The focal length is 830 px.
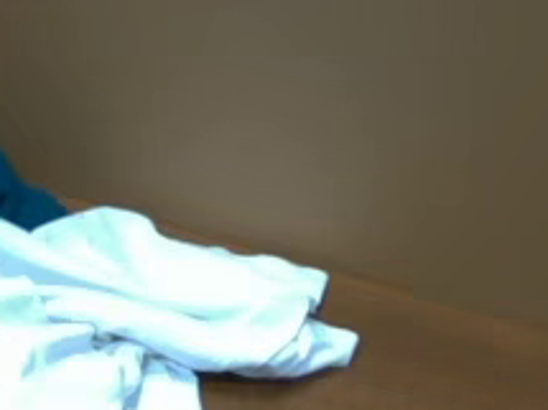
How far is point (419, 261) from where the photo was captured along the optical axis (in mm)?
652

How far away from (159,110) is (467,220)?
25.4 cm

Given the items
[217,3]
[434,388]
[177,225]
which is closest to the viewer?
[434,388]

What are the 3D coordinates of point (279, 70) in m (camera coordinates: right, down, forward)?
(0.005, -0.101, 0.619)

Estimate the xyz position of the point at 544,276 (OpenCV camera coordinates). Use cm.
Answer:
(21.1, 5.6, 63.4)

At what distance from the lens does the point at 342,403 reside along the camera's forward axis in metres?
0.508

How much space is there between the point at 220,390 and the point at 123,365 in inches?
2.43

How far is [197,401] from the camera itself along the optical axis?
1.562 feet

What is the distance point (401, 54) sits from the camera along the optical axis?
23.36 inches

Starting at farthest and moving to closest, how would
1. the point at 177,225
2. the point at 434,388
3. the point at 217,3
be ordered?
the point at 177,225, the point at 217,3, the point at 434,388

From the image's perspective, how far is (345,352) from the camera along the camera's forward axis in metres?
0.555

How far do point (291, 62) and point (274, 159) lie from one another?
0.079m

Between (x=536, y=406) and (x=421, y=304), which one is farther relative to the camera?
(x=421, y=304)

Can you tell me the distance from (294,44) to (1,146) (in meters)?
0.264

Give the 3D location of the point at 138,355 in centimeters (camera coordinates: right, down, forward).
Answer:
(-7.7, 8.6, 48.6)

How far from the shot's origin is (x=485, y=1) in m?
0.565

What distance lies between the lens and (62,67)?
0.658 m

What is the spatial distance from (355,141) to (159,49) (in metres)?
0.164

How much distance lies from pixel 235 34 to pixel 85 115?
0.471 feet

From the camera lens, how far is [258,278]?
0.612 m

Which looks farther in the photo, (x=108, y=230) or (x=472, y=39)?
(x=108, y=230)

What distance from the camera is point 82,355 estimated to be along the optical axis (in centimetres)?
46.8
